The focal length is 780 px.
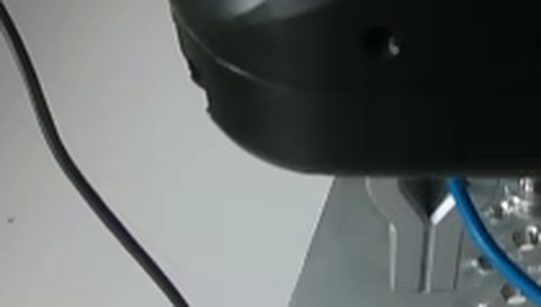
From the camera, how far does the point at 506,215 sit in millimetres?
248

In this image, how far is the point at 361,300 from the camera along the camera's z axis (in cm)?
24.6

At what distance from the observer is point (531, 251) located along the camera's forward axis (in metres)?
0.24

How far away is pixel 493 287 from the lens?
232 mm

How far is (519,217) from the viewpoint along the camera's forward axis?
24.6cm

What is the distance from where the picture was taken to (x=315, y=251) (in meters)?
0.27

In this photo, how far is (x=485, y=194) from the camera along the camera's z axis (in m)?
0.26

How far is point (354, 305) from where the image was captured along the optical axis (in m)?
0.24
